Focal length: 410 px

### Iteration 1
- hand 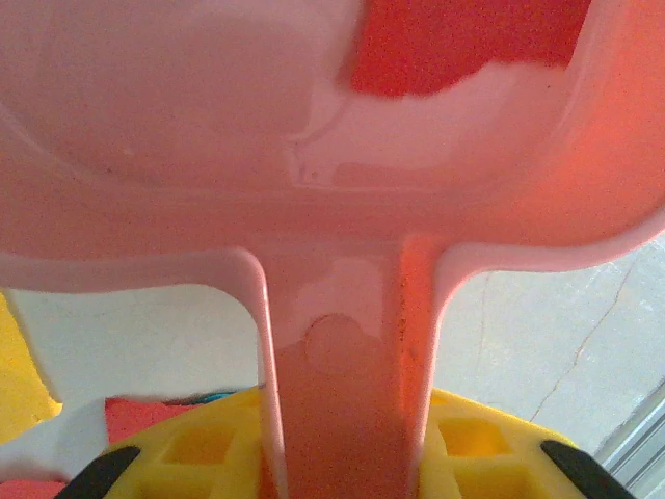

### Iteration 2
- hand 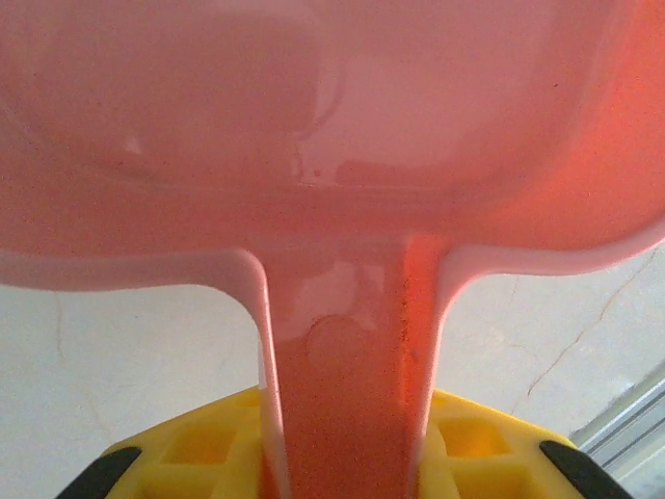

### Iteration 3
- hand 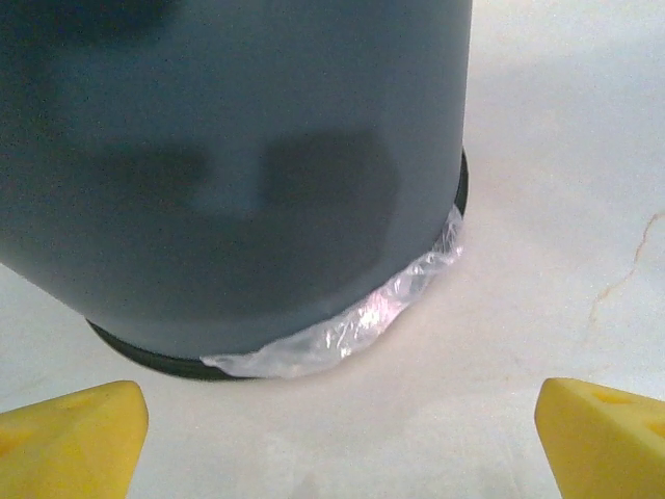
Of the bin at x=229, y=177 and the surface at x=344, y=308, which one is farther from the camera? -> The surface at x=344, y=308.
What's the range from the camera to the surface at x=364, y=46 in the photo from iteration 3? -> 90 millimetres.
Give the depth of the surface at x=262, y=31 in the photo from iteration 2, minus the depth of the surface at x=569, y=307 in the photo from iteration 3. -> -87 millimetres.
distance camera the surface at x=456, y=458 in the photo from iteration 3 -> 144 millimetres.
